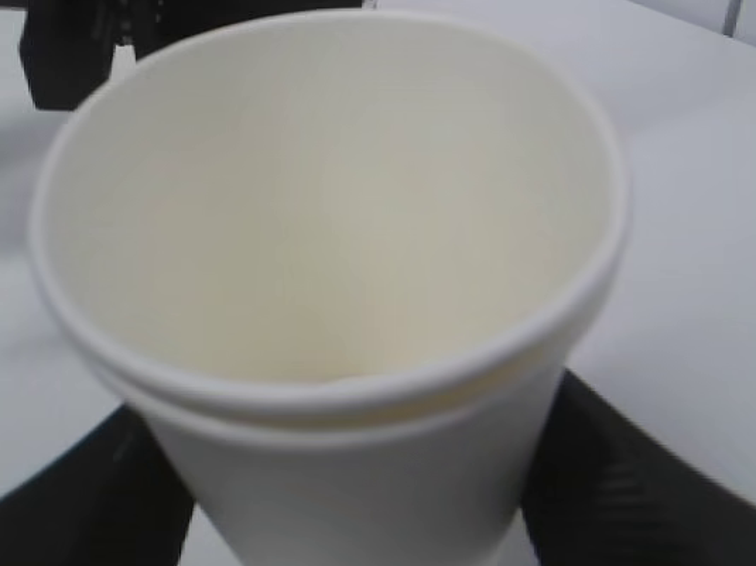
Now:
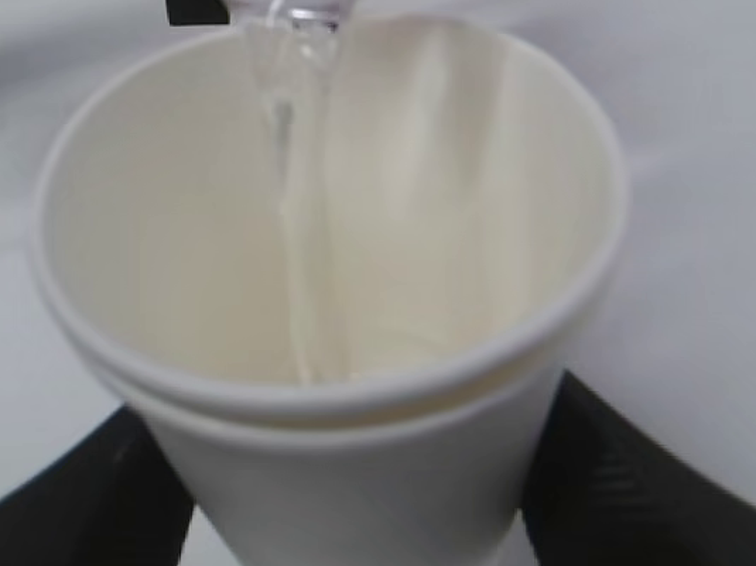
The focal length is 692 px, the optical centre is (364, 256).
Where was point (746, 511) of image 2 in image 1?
on the gripper
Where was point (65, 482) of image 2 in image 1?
on the gripper
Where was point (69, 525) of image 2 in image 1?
on the gripper
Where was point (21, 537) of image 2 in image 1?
on the gripper
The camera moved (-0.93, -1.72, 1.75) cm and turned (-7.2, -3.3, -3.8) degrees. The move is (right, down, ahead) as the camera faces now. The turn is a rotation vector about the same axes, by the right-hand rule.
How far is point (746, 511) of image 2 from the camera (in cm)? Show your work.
Same point in image 1: it moves with the camera, so can't triangulate
Estimated depth ≈ 7.5 cm
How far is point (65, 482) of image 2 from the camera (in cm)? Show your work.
Same point in image 1: it moves with the camera, so can't triangulate
Estimated depth ≈ 8.1 cm
